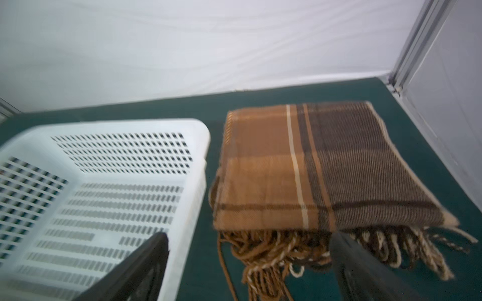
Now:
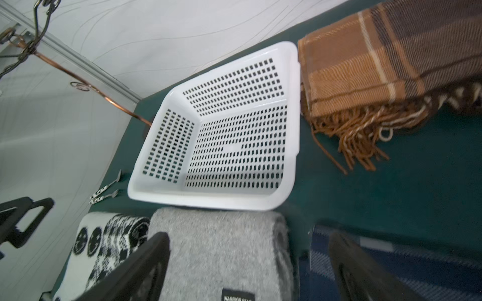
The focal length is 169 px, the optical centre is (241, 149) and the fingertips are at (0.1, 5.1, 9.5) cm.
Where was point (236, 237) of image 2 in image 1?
out of view
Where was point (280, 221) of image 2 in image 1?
out of view
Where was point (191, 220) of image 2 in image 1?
out of view
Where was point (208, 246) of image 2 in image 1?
out of view
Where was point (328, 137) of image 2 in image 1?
[234, 257]
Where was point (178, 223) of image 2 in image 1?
out of view
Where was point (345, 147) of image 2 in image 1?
[249, 282]
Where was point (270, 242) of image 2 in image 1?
out of view
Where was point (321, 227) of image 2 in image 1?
out of view
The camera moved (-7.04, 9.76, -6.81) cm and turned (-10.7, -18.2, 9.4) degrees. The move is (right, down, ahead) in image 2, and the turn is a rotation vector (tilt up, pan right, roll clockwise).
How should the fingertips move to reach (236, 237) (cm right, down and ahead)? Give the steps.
Match in image 1: out of view, so can't triangulate
Depth by eye ≈ 24.6 cm
Right of the camera ≈ -0.7 cm
Down from the camera ≈ 12.0 cm
From the fingertips = (right, down, depth) − fingertips = (-0.7, 12.0, 24.6) − (0.1, 5.1, 9.5) = (-0.8, 6.9, 15.1) cm
Would the fingertips close on that exact spot? no
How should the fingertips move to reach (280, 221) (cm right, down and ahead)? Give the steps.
Match in image 1: out of view, so can't triangulate
Depth by eye ≈ 25.1 cm
Right of the camera ≈ 5.9 cm
Down from the camera ≈ 10.0 cm
From the fingertips = (right, down, depth) − fingertips = (5.9, 10.0, 25.1) − (0.1, 5.1, 9.5) = (5.8, 4.9, 15.6) cm
Would the fingertips close on that exact spot? no
